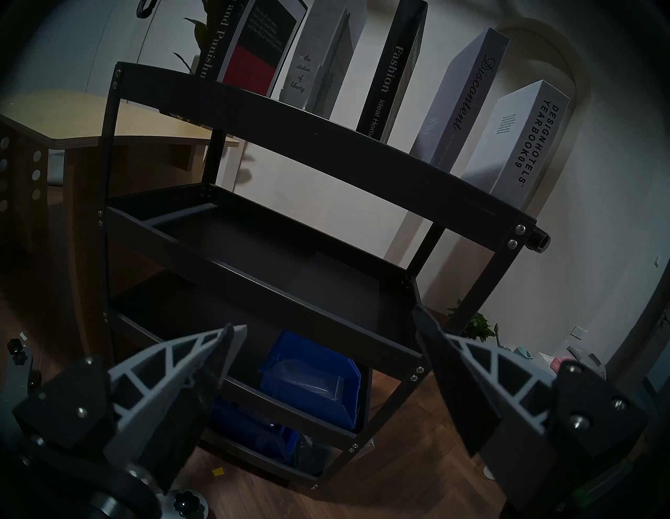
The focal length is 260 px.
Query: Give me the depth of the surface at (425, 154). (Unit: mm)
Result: Roughly 332 millimetres from the viewpoint.
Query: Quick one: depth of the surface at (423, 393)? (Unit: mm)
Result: Looks like 1205 millimetres.
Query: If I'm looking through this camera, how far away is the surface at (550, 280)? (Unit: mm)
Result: About 1601 millimetres.
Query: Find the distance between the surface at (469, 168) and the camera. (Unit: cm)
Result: It's roughly 41.3 centimetres from the lens.
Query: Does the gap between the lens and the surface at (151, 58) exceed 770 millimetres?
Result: Yes.
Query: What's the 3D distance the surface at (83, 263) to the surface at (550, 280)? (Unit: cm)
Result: Roughly 239.1 centimetres.
